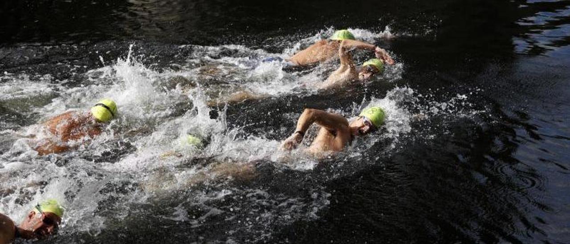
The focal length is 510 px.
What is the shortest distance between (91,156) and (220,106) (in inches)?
95.7

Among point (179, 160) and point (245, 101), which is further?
point (245, 101)

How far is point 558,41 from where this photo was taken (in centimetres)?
1145

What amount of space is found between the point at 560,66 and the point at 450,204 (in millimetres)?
5889

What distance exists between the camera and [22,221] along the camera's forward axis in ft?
18.3

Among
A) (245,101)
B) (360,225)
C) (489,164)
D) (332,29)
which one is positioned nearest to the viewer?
(360,225)

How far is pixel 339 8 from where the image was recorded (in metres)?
14.5

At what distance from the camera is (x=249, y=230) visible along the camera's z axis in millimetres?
5422

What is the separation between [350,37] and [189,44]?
3688 millimetres

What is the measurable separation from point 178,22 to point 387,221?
9463 mm

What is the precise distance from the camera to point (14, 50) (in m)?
11.1

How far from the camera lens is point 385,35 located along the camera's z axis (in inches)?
472

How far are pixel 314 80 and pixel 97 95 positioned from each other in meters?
3.93

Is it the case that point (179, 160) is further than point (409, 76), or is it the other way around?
point (409, 76)

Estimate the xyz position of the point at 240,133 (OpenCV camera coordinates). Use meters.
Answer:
(-0.66, 0.18, 7.66)

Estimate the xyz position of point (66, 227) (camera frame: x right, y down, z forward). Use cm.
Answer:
(-231, 111, 543)

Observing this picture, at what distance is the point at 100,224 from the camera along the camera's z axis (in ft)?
18.2

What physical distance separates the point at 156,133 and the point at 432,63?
5.82 m

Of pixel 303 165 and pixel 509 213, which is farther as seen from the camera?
pixel 303 165

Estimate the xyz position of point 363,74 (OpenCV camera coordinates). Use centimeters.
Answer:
(147, -90, 961)

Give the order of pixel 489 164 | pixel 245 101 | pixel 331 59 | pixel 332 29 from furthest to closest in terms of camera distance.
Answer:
pixel 332 29 > pixel 331 59 > pixel 245 101 > pixel 489 164

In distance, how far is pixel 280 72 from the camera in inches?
388

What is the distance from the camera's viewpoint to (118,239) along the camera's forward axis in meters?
5.32
